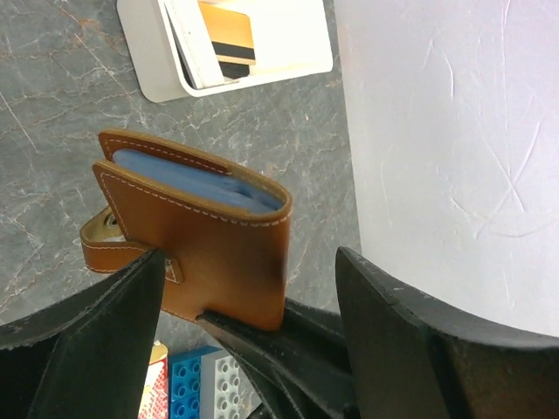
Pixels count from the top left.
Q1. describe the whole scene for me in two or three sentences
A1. a black gripper is holding a brown stitched leather item above a dark grey, marbled surface. there's a white container with some flat items in it at the top, and a few colourful things including studded toy bricks at the bottom. a big white surface with faint scuffs fills the right side.

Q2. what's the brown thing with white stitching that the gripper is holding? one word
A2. wallet

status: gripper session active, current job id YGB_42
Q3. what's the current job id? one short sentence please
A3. the current job id is YGB_42.

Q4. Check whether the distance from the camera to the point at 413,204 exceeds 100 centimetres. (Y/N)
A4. N

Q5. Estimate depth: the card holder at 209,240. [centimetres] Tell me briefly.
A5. That's 13.8 centimetres.

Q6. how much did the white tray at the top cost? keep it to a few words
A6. can't tell from the photo

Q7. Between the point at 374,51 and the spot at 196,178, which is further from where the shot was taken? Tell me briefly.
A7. The point at 374,51 is farther.

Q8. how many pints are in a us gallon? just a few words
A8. eight pints

